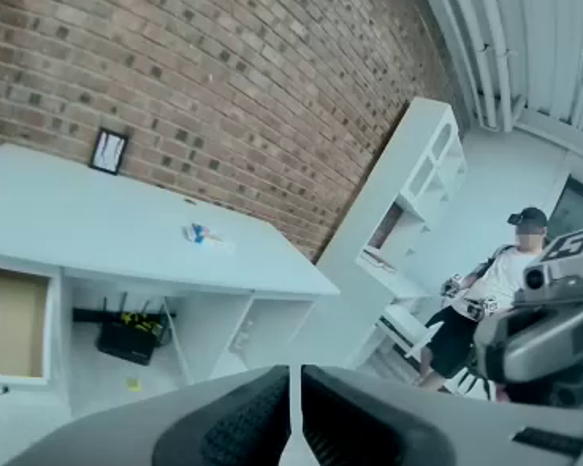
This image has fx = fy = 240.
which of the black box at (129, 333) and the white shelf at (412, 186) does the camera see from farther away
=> the white shelf
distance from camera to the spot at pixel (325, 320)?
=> 1.54 m
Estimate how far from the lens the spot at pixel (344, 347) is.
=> 1.40 m
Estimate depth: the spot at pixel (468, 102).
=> 1.90 m
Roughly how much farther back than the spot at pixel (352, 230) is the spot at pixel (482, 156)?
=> 0.43 m
